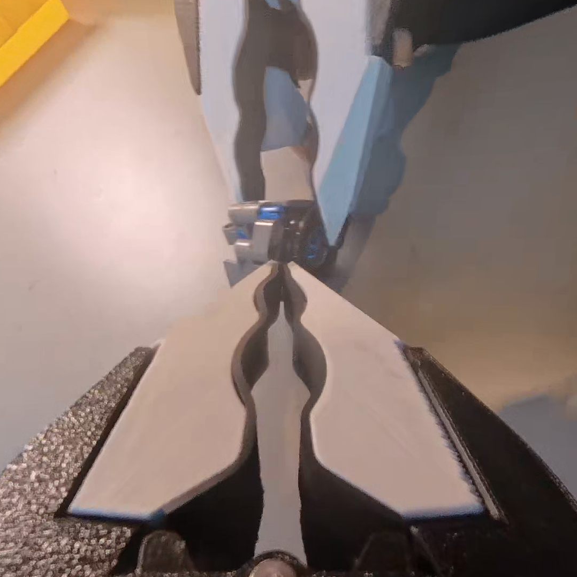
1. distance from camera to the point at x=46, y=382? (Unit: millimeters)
about 209 mm
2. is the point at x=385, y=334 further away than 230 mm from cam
no
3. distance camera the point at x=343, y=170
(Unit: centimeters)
about 15.6 cm
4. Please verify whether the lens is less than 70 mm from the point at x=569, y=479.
no
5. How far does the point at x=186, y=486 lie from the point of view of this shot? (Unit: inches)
about 2.6 in
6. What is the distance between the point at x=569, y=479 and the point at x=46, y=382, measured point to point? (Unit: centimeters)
about 22.4 cm
